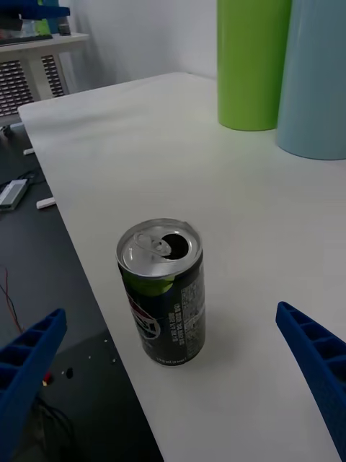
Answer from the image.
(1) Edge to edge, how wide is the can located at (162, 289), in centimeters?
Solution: 5.0 cm
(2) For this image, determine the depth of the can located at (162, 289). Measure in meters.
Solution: 0.158 m
